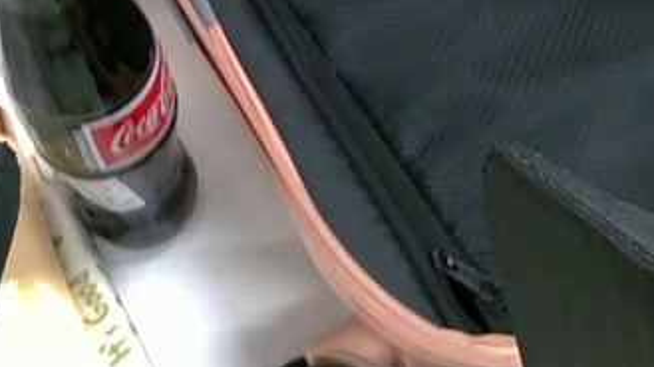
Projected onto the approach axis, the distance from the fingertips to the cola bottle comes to 75 millimetres.
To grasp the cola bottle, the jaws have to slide left.
